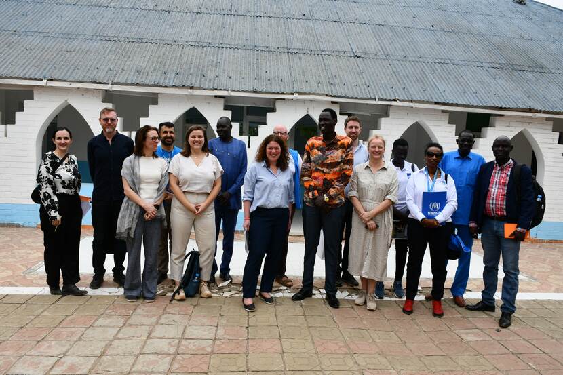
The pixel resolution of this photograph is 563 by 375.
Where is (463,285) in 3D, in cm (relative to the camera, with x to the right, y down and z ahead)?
(222, 119, 501)

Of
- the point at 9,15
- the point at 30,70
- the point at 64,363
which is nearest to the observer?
the point at 64,363

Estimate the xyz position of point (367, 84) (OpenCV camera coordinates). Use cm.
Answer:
(181, -218, 870)

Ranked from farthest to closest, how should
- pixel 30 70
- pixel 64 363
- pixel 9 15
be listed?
pixel 9 15
pixel 30 70
pixel 64 363

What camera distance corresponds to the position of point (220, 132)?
16.7 feet

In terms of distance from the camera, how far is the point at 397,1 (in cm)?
1303

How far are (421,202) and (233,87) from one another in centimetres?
488

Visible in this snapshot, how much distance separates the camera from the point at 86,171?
10.9 m

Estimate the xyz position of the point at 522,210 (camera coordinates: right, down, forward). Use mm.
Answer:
(2533, 242, 4324)

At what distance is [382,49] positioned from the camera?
1020 cm

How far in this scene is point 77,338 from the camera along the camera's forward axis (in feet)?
12.0

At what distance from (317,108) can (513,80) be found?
4.85m

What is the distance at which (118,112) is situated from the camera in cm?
1084

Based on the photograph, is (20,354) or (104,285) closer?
(20,354)

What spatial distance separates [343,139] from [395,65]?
5.95 m

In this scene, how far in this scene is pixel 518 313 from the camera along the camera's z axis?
188 inches

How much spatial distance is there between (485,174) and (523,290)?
2205 millimetres

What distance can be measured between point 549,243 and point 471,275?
13.5 ft

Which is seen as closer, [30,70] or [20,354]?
[20,354]

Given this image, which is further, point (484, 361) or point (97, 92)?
point (97, 92)

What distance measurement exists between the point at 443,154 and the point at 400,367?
2.78 meters

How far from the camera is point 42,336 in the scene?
3699mm

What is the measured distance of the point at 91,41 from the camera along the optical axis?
9.28 meters
